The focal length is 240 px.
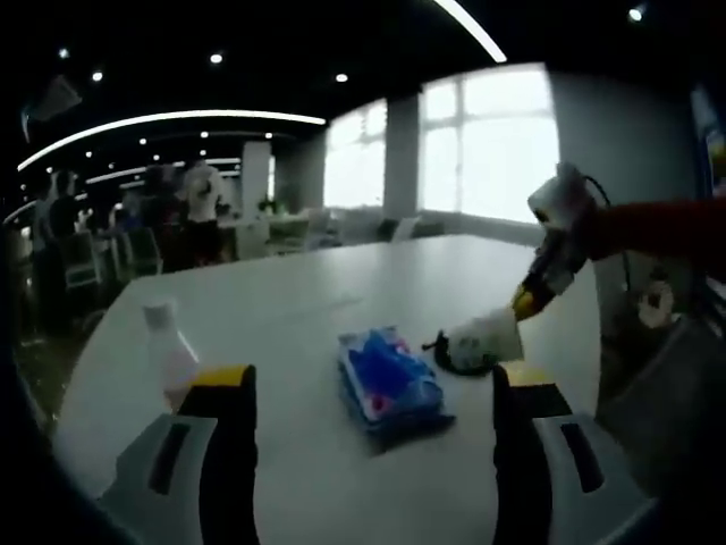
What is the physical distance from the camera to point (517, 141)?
1.881m

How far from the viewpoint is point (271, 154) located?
202.94 inches

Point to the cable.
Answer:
(437, 346)

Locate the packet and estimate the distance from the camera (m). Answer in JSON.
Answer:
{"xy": [386, 380], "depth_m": 0.263}

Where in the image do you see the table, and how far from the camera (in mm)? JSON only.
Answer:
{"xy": [284, 307], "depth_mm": 539}

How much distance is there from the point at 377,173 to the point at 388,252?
270.7 cm

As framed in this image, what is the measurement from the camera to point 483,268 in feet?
3.081

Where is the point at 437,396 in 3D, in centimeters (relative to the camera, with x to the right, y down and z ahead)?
(7.5, 15.3, 24.5)

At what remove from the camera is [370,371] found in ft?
0.949

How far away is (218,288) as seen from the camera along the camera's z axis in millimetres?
618

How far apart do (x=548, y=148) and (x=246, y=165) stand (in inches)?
222.14

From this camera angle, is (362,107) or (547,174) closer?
(547,174)

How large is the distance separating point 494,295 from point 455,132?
8.243ft

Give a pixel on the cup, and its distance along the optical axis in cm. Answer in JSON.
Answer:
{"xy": [482, 340], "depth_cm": 22.8}

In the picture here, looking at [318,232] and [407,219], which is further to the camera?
[318,232]

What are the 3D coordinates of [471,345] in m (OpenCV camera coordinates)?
(0.107, 0.087, 0.237)

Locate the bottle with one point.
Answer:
[168,352]

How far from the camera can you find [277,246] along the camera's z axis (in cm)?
308.9

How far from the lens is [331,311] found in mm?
532

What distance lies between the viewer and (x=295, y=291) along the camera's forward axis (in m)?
0.643

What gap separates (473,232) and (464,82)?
6.080ft

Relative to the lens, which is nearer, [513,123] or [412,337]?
[412,337]
